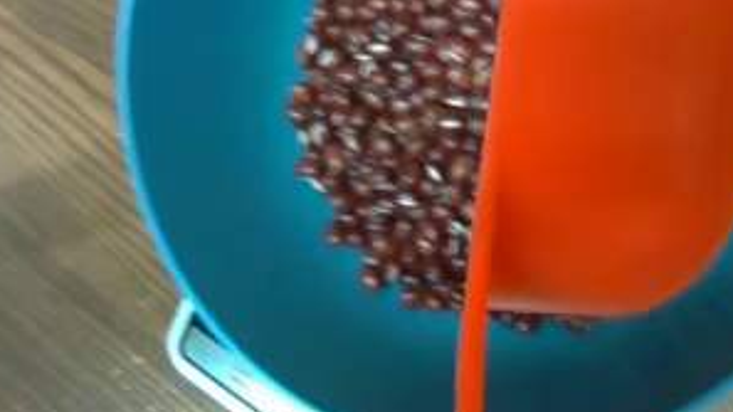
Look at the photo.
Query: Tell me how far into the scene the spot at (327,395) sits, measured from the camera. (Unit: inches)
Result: Close to 7.1in.
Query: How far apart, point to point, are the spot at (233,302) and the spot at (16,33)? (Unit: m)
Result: They're about 0.202m apart.
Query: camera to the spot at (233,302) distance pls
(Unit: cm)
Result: Its depth is about 19.3cm.
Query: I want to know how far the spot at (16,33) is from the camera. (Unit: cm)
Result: I'd estimate 34.0cm.
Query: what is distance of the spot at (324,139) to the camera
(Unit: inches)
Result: Its depth is about 8.9in.
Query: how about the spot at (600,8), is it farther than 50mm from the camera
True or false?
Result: true
